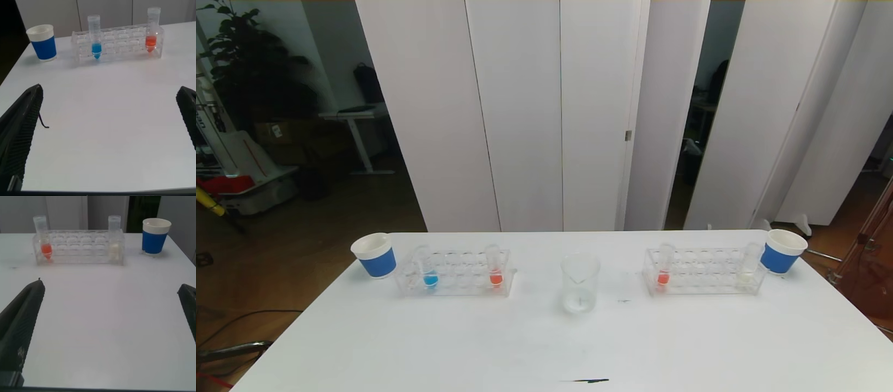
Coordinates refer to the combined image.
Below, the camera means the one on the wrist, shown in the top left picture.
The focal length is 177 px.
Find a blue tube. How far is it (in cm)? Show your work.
Pixel: (95, 37)
Endpoints: (93, 14), (96, 58)
Apparent size = sqrt((96 - 93)^2 + (58 - 14)^2) = 44 px
Real size: about 11.1 cm
Distance = focal length * real size / apparent size = 177 * 11.1 / 44 = 44.7 cm
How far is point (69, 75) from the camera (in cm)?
46.2
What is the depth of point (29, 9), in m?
1.171
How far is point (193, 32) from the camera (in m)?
0.574
